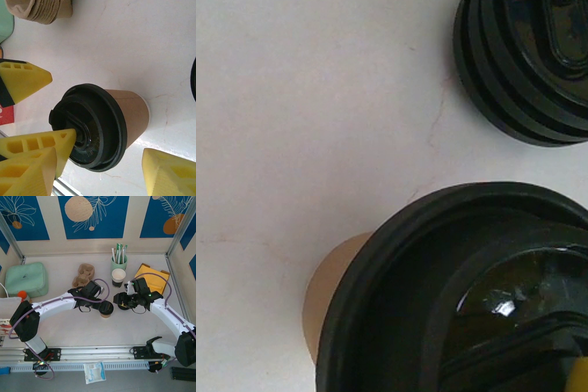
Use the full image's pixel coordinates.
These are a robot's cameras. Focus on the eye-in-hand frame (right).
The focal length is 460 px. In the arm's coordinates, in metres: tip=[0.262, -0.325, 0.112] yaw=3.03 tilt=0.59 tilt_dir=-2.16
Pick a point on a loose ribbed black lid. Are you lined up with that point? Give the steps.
Loose ribbed black lid: at (578, 34)
Where the gripper would land: (337, 382)
Error right in the picture: about 0.126 m
Error up in the picture: about 0.116 m
Picture right, in the arm's axes = (cos(yaw), sin(yaw)) = (cos(3.03), sin(3.03)) = (-0.994, 0.111)
Picture up, in the arm's axes = (-sin(yaw), cos(yaw)) = (-0.111, -0.994)
Move = error right * picture right + error up * picture up = 0.126 * (-0.994, 0.111) + 0.116 * (-0.111, -0.994) = (-0.138, -0.101) m
New position = tip + move = (0.262, -0.325) + (-0.138, -0.101) = (0.124, -0.426) m
Length of the move = sqrt((-0.138)^2 + (-0.101)^2) = 0.171 m
Lined up (within 0.02 m)? 0.171 >= 0.02, so no
